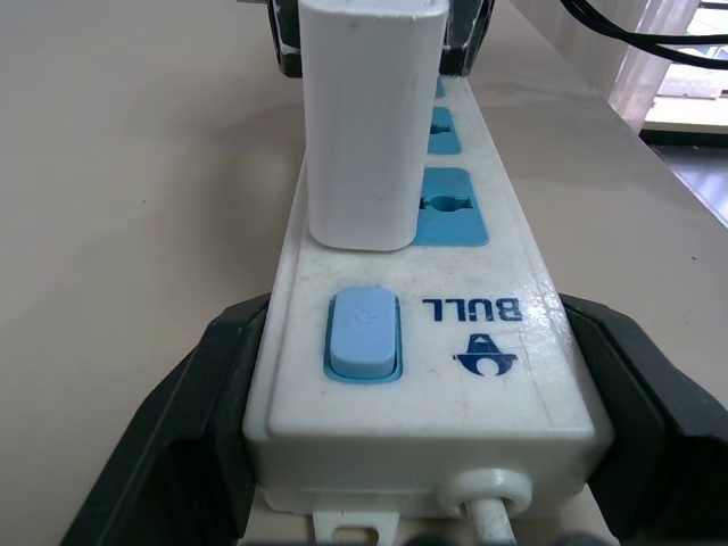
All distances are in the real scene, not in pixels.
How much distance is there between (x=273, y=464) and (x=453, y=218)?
2.48 inches

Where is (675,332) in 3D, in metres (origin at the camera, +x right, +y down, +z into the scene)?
(0.083, 0.015, 0.119)

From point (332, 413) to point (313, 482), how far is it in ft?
0.053

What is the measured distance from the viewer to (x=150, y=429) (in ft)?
0.197

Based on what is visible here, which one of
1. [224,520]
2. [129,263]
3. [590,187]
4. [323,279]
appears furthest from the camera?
[590,187]

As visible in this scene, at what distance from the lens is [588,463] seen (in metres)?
0.070

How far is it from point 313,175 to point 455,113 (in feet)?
0.264

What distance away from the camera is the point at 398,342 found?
7.8 cm

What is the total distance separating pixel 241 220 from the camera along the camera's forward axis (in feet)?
0.480

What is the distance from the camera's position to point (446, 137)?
0.133 metres

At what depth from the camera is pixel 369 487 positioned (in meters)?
0.077

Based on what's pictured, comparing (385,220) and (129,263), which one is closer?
(385,220)

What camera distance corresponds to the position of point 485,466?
0.232 ft

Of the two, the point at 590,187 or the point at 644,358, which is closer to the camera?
the point at 644,358

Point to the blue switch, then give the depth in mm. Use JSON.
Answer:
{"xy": [365, 334], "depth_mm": 75}

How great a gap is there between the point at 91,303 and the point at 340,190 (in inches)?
3.04

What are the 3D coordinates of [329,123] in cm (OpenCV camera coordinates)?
(-0.6, -2.6, 7.6)

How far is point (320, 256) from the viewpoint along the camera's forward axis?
0.305 feet

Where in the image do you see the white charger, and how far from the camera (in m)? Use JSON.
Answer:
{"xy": [370, 124], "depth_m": 0.076}
